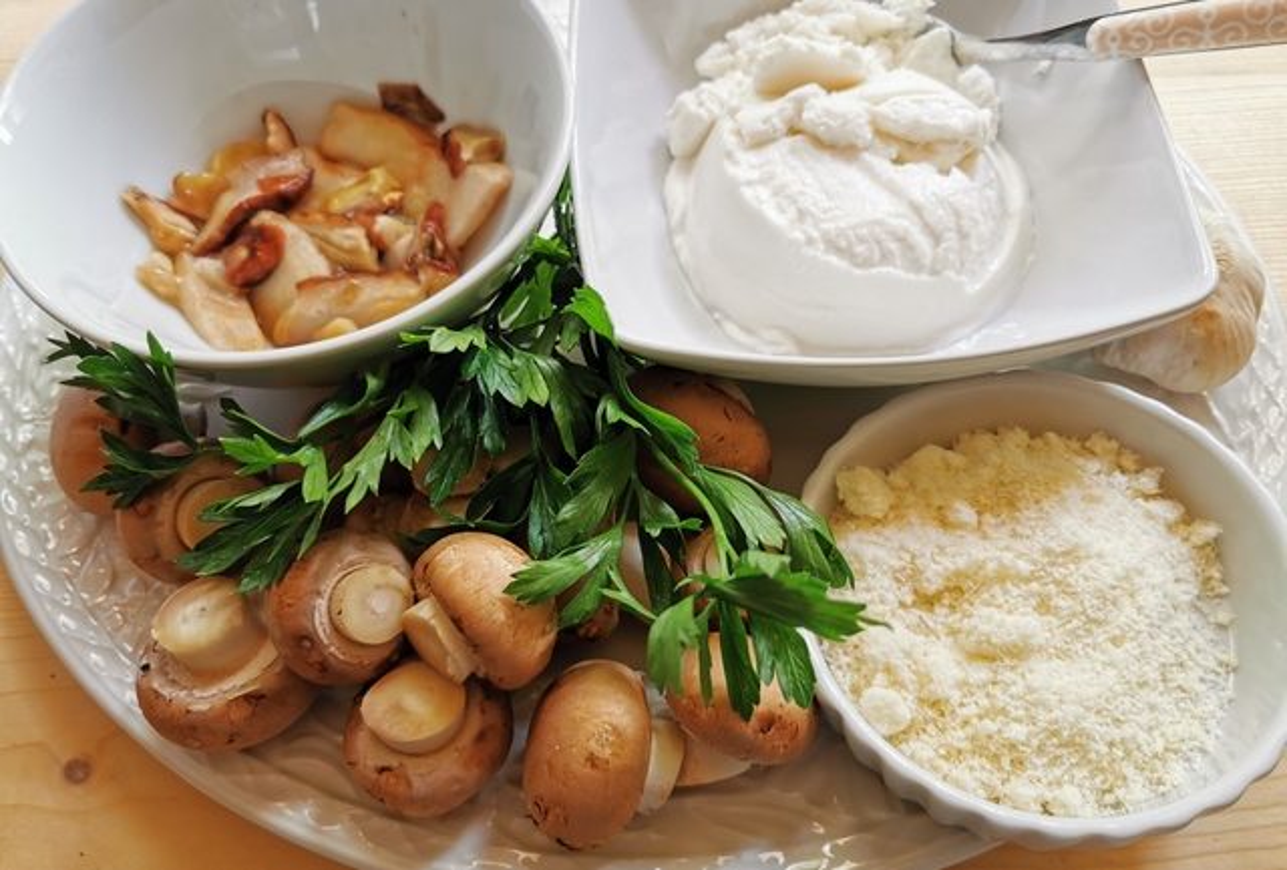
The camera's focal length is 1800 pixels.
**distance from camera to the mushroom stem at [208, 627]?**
About 43.1 centimeters.

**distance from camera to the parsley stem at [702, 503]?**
About 43.7 centimeters.

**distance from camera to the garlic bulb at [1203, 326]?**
About 49.4 centimeters.

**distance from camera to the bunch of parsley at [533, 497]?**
About 44.8 centimeters.

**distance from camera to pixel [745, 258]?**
About 50.2 centimeters.

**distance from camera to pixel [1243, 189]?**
About 58.8 centimeters.

